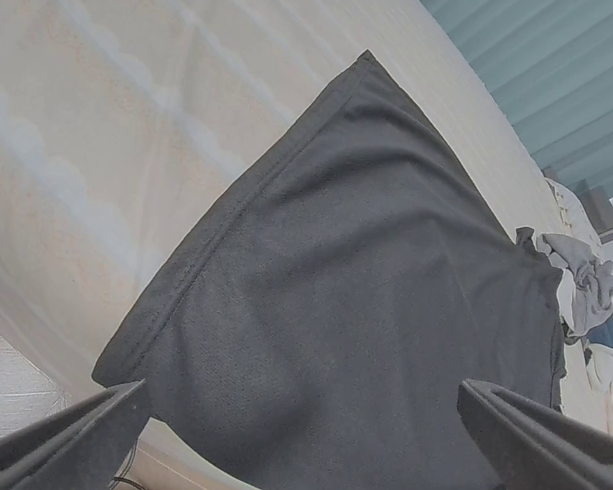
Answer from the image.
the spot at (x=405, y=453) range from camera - 19.5 centimetres.
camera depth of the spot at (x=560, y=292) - 58.1 centimetres.
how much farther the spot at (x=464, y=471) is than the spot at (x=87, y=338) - 8.2 centimetres.
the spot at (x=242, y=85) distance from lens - 21.4 centimetres.
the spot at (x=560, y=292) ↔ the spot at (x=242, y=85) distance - 70.6 centimetres.
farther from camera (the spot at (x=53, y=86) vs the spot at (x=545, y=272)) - The spot at (x=545, y=272).
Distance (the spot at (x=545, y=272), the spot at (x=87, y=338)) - 68.1 centimetres.
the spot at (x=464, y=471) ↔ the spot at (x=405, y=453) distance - 8.4 centimetres.
